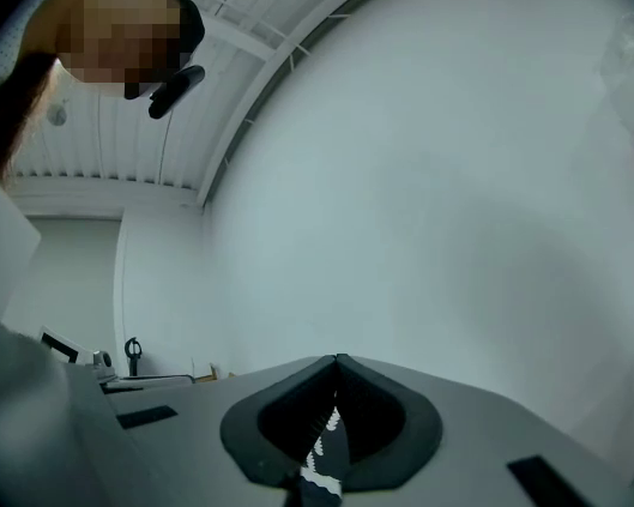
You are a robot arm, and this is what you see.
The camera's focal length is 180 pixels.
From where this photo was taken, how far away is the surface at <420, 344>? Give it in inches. 15.3
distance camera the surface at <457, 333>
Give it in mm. 327
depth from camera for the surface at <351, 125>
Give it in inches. 24.2
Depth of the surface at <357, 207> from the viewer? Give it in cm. 57.1
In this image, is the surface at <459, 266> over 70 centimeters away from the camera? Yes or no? No
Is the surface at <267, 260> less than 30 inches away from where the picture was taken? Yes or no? No
